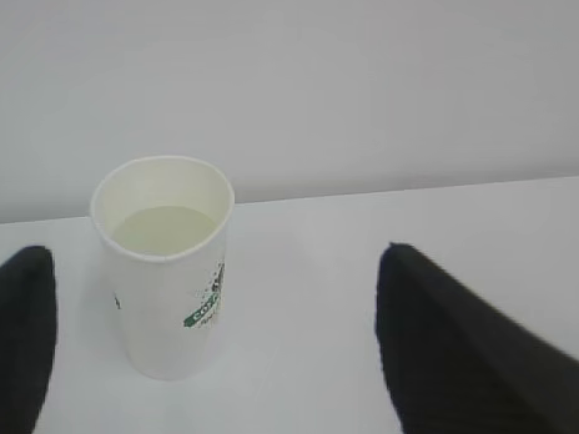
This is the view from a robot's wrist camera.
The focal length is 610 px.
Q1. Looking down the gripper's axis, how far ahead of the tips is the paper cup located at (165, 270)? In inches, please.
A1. 6.2 inches

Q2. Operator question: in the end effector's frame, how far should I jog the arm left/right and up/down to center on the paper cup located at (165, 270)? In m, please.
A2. 0.023 metres left / 0.102 metres down

